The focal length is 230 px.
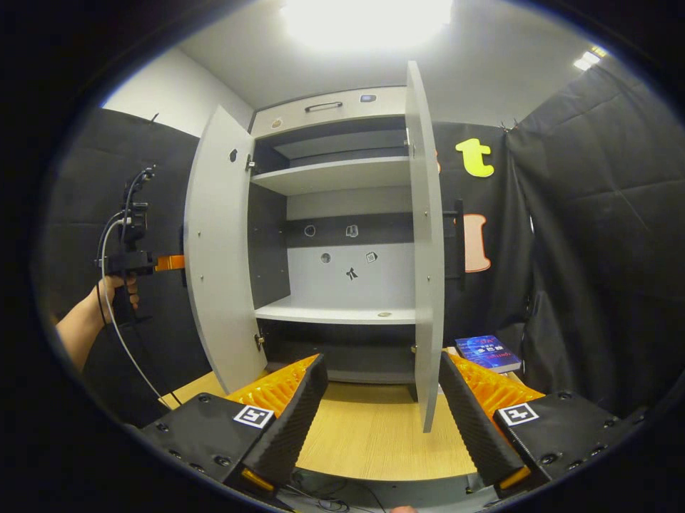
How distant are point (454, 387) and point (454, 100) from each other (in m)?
1.355

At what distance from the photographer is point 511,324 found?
2.471 feet

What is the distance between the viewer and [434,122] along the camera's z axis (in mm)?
880

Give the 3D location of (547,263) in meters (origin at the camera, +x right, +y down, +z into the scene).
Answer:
(0.761, 0.027, 0.607)

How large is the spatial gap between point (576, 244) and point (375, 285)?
701 millimetres

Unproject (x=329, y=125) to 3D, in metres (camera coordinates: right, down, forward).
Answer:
(-0.048, -0.369, 0.489)

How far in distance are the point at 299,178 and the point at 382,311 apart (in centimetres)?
43.9

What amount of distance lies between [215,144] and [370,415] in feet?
2.660

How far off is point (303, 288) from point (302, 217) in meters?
0.270

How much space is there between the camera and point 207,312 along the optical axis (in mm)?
388

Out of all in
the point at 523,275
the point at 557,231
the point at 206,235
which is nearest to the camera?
the point at 206,235

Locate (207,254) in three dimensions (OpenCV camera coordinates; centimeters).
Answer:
(-27.2, -0.6, 40.5)

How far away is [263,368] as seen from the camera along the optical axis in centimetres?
53.7

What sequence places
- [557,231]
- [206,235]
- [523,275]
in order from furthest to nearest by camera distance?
1. [523,275]
2. [557,231]
3. [206,235]

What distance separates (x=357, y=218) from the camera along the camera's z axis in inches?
28.12

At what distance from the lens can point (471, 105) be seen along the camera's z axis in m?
0.803

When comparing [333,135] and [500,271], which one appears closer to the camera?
[333,135]

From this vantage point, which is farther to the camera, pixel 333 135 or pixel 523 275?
pixel 523 275

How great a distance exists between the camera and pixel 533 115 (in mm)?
489

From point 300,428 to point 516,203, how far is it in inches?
41.83

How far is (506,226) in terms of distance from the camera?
77.6 centimetres

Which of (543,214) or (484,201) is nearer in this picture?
(543,214)

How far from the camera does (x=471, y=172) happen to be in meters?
0.826
